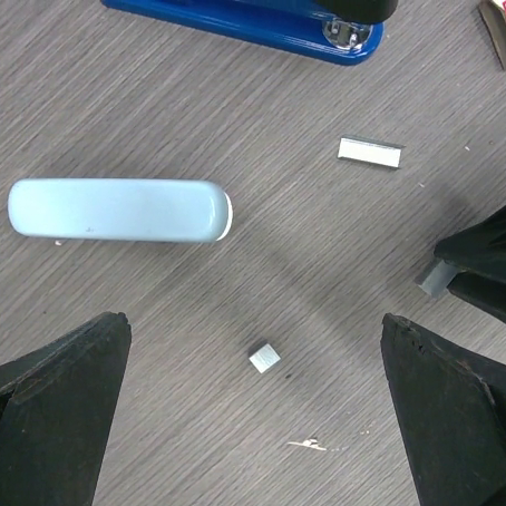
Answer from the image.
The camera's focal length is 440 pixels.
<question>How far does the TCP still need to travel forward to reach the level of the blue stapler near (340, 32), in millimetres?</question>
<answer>About 166 mm.</answer>
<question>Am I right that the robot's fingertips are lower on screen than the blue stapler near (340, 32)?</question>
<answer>Yes.</answer>
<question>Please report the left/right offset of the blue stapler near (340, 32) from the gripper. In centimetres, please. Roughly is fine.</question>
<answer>Right: 5 cm.</answer>
